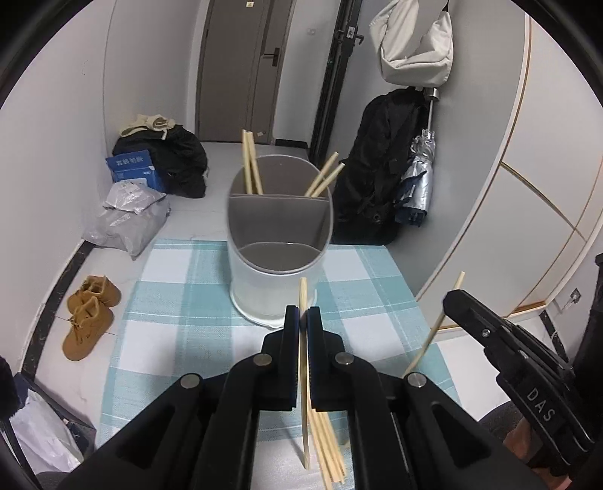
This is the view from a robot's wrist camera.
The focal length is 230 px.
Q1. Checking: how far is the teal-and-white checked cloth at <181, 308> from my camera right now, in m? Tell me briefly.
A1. Roughly 0.274 m.

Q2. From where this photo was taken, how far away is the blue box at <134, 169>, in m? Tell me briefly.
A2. 0.930 m.

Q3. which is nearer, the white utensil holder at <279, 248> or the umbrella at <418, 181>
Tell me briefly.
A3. Closer: the white utensil holder

